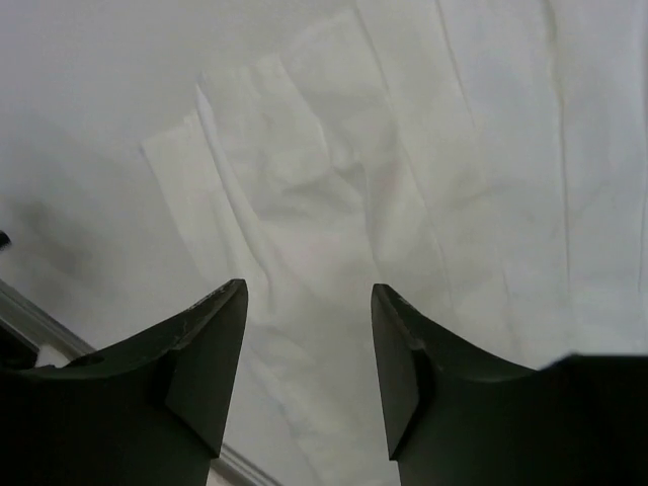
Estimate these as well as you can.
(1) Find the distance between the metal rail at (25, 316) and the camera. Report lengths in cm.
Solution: 46.5
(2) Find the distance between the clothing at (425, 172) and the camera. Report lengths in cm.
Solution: 28.3
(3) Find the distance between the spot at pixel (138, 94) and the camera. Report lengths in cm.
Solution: 38.6
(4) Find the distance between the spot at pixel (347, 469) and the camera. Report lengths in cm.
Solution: 34.6
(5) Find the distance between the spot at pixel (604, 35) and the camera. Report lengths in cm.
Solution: 25.8
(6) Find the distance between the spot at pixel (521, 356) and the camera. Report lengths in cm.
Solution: 29.2
